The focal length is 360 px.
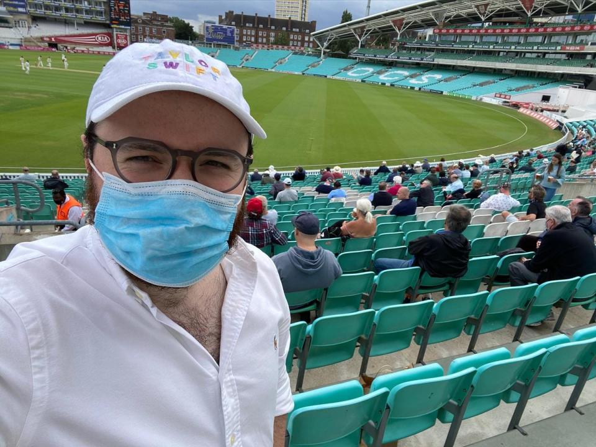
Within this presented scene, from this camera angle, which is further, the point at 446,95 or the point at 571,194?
the point at 446,95

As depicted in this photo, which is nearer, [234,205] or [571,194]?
[234,205]

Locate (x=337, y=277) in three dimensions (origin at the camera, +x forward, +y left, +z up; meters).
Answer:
(4.05, -0.45, -0.61)

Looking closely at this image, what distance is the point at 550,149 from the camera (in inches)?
887

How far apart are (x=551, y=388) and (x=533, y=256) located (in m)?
2.13

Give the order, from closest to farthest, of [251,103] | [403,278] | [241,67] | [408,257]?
1. [403,278]
2. [408,257]
3. [251,103]
4. [241,67]

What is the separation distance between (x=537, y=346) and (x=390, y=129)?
2454cm

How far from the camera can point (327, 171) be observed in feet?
47.0

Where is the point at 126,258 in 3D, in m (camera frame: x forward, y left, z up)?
(1.05, 0.50, -0.10)

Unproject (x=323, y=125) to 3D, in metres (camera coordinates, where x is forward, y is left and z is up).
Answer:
(24.88, -1.79, 6.79)

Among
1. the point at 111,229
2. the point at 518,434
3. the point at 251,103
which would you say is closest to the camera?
the point at 111,229

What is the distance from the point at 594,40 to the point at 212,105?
63.4 meters

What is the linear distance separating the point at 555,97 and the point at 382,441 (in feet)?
171

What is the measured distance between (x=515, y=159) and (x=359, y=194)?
391 inches

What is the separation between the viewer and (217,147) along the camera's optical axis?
112 centimetres

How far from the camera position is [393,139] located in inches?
920

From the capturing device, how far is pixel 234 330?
1197 millimetres

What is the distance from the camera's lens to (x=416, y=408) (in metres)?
2.42

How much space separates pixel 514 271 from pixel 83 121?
22026mm

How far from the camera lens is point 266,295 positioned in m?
1.39

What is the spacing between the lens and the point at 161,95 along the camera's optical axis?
103 cm

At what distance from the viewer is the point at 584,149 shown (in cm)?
2017

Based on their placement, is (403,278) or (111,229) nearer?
(111,229)
